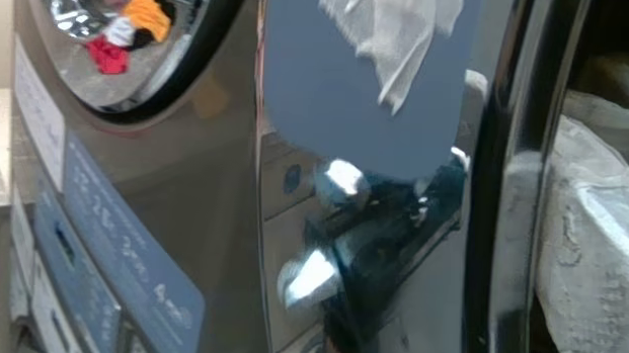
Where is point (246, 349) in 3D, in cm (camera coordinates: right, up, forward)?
(-4.8, -11.7, 45.7)

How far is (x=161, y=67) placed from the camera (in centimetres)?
45.3

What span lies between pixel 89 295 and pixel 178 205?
0.769 feet

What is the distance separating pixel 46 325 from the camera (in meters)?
0.799

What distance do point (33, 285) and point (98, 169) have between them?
1.136 ft

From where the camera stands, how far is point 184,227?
0.461 meters

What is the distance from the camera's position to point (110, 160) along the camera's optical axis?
1.769 ft

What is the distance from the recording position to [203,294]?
0.461 meters

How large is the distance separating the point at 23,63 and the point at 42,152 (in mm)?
122

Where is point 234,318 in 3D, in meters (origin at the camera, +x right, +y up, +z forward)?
(-0.055, -0.096, 0.452)

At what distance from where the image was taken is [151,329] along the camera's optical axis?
0.529m

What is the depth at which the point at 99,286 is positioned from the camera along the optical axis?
1.968 ft

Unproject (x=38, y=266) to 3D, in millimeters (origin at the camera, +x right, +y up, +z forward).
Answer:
(-341, -114, 783)

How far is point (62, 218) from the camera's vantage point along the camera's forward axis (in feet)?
2.193

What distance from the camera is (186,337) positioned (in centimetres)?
48.6
